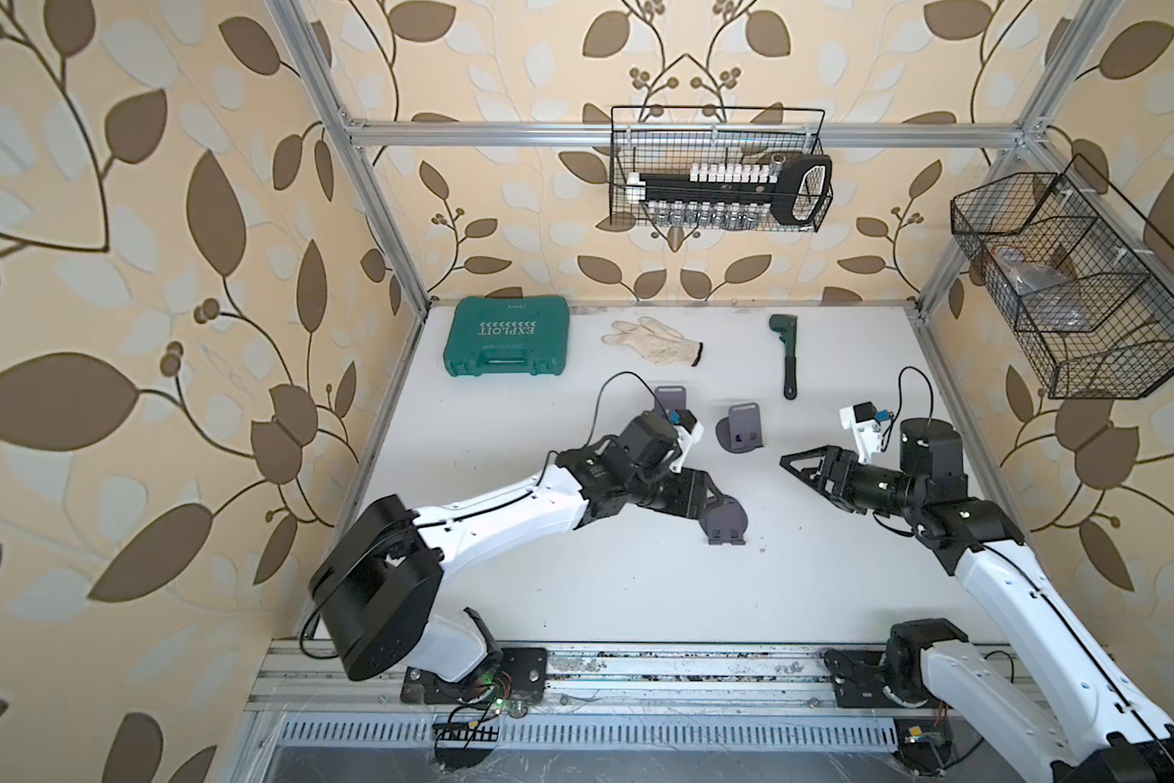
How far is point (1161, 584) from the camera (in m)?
0.712
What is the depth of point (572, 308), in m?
1.217
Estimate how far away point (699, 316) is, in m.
1.215
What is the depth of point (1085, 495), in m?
0.833
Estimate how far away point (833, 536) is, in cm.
89.8
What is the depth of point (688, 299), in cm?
125.7
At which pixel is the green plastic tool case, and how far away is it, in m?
(487, 334), 1.113 m
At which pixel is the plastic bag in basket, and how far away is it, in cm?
(1049, 296), 71.0 cm
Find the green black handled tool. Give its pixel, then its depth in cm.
(787, 327), 116.5 cm
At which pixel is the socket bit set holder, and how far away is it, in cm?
(785, 190), 84.5 cm
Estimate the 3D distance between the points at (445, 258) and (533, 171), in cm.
31.2
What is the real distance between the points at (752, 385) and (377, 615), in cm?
80.3
